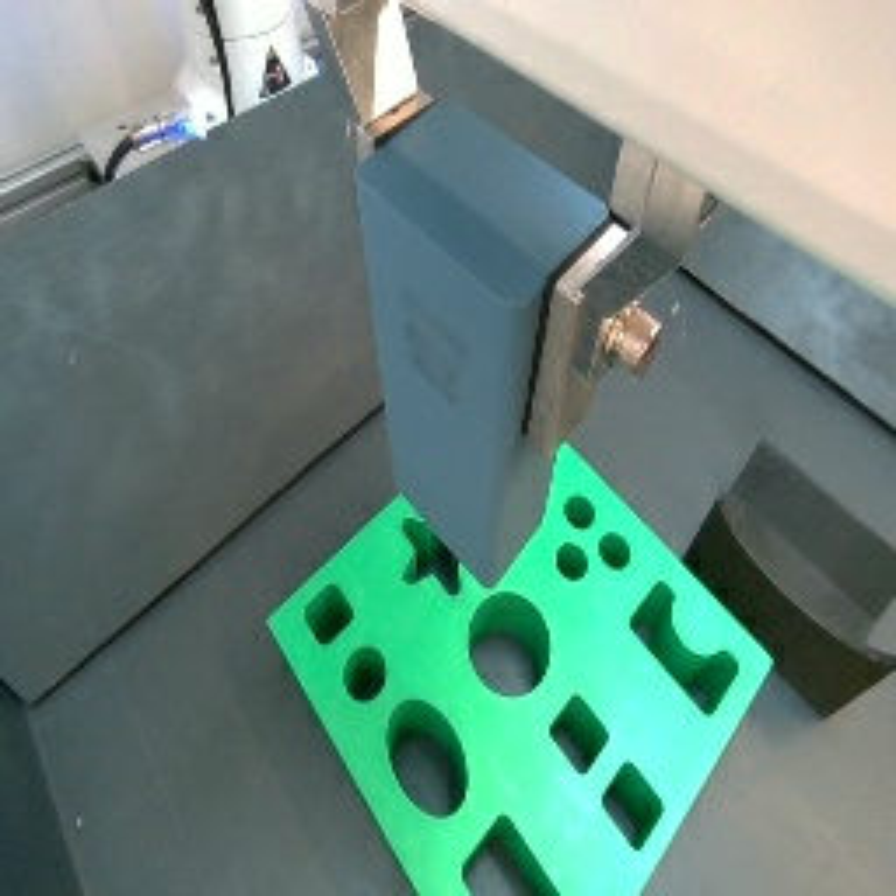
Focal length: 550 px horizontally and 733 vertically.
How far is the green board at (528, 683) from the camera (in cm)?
31.8
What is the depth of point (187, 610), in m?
0.408
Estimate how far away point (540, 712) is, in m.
0.328
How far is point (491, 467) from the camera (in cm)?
14.8
